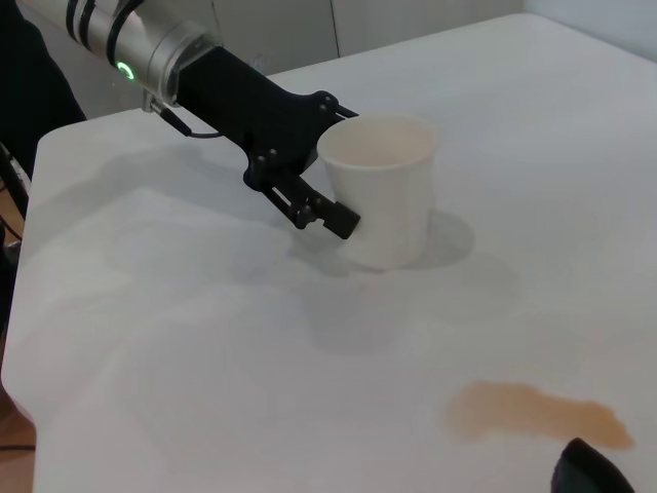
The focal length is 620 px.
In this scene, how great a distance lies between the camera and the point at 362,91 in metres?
0.64

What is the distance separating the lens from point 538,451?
0.940ft

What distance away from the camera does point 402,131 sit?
379 mm

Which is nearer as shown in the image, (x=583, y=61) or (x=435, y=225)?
(x=435, y=225)

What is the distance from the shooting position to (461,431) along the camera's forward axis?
0.982 feet

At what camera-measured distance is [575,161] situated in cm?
48.3

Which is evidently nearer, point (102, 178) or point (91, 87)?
point (102, 178)

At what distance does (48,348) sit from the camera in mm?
380

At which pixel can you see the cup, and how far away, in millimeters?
(382, 189), 355 millimeters

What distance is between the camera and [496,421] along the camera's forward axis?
30.2cm

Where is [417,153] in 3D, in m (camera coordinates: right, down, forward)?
(0.049, -0.057, 0.374)

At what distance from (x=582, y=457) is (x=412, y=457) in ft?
0.28

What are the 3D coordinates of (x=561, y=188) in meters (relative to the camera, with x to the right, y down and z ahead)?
(0.164, -0.044, 0.456)

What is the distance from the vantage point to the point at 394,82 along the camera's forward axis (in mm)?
649

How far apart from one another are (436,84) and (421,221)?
28.6 cm

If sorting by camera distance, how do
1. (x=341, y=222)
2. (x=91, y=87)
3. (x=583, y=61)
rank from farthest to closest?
(x=91, y=87) > (x=583, y=61) > (x=341, y=222)

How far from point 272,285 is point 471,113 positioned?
0.909 feet

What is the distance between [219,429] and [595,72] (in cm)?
50.0
